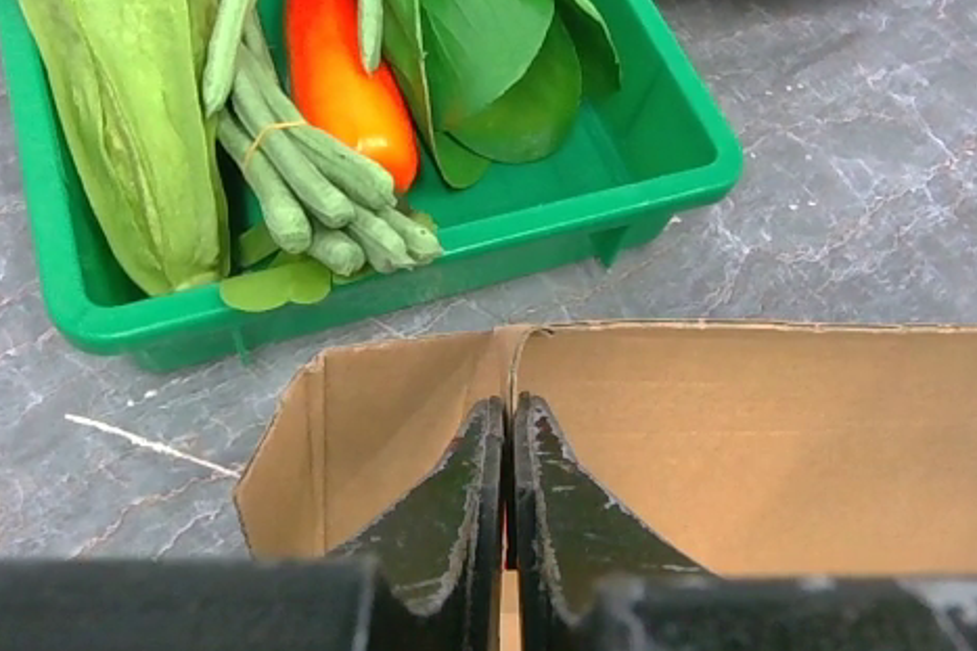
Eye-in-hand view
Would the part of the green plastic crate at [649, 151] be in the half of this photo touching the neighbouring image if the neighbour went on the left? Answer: no
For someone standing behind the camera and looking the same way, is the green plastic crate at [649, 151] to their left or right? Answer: right
